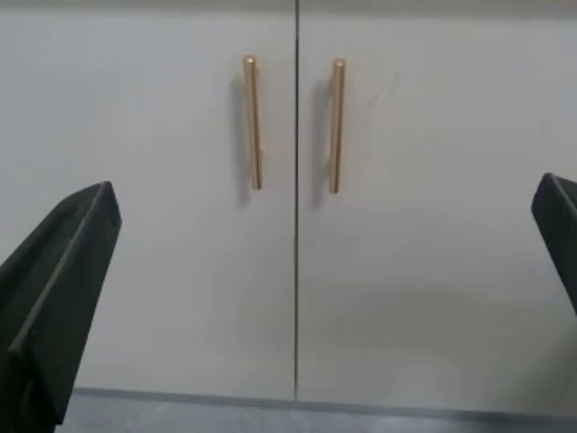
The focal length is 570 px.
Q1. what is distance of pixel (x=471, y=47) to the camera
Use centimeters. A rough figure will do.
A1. 48 centimeters.

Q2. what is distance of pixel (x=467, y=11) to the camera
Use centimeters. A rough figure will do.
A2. 46 centimeters.

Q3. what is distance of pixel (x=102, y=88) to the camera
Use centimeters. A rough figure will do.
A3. 54 centimeters.

